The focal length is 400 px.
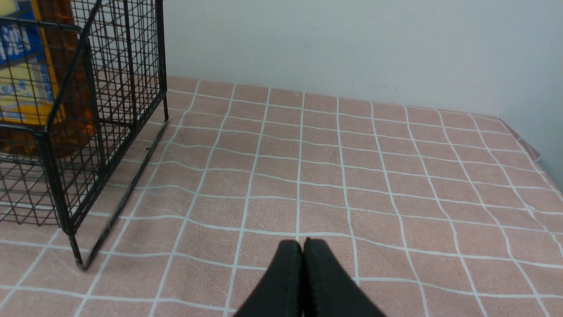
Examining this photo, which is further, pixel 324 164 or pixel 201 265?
pixel 324 164

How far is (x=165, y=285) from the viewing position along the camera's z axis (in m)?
0.292

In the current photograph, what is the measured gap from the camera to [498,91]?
0.574m

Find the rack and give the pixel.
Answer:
(127, 66)

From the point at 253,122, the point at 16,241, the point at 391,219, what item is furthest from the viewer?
the point at 253,122

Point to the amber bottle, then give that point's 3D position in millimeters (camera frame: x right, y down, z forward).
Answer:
[26,79], at (-207, -68, 314)

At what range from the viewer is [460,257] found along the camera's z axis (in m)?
0.356

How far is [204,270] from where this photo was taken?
30.8 centimetres

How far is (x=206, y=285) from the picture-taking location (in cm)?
29.7

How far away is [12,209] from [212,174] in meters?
0.170

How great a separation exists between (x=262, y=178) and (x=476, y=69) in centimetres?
35.5

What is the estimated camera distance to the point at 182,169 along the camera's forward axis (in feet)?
1.333

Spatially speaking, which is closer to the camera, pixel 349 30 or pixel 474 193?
pixel 474 193

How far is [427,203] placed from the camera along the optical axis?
41.4 centimetres

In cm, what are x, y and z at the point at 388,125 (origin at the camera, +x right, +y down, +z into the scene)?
(13.3, -5.4, 54.0)

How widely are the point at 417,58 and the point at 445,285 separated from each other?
0.338 metres

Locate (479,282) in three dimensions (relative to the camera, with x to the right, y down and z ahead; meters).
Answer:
(0.159, 0.098, 0.335)

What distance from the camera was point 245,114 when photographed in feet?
1.694

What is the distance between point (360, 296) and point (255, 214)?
0.941ft
